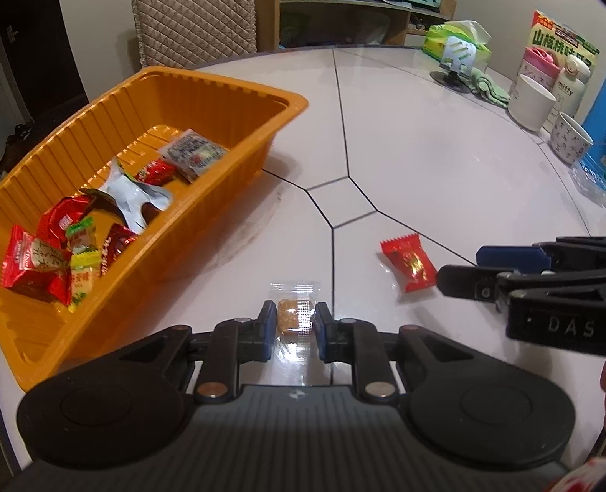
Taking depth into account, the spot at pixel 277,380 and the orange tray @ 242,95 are 0.226 meters apart.
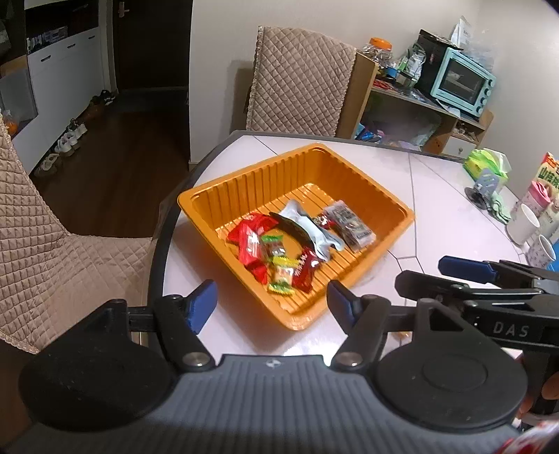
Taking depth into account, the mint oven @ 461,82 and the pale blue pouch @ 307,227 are 1.383 meters apart.
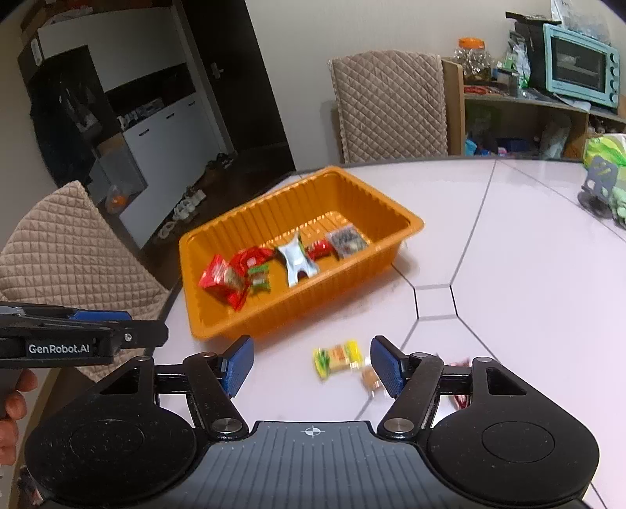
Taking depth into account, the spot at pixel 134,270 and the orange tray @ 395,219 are 0.881 meters apart.
